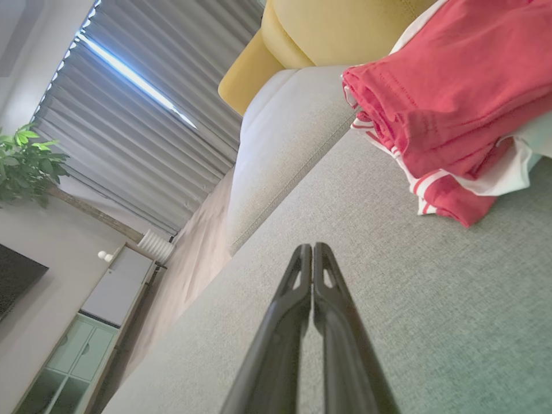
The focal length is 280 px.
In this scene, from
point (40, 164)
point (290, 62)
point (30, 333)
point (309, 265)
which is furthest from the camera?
point (40, 164)

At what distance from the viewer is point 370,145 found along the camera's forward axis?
30.4cm

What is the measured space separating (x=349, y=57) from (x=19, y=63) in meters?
3.840

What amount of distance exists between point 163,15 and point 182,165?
1.568m

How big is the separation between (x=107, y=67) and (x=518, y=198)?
400.2 cm

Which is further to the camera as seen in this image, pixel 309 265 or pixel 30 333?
pixel 30 333

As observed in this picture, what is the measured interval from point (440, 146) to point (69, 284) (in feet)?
10.672

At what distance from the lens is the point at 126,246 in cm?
296.6

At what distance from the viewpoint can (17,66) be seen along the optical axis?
3211 mm

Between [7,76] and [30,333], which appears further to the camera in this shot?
[7,76]

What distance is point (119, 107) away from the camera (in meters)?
3.488

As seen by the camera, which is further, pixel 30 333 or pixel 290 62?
pixel 30 333

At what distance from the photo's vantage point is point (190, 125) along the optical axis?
3.598 metres

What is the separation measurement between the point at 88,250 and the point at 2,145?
1212 mm

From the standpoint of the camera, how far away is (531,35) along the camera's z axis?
125 millimetres

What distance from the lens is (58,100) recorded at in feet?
11.250

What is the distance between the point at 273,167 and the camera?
0.664 m

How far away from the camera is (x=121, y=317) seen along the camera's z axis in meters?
2.342

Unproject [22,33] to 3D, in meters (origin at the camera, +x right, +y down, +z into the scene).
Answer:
(-2.409, -1.653, 2.960)

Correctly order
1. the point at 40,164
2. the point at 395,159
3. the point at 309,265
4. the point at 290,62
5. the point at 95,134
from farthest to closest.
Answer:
the point at 95,134
the point at 40,164
the point at 290,62
the point at 395,159
the point at 309,265

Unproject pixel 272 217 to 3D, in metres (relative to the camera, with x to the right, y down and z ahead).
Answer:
(-0.005, 0.015, 0.428)

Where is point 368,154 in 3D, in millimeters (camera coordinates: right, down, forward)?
(96, -54, 291)

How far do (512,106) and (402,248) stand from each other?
9.7cm
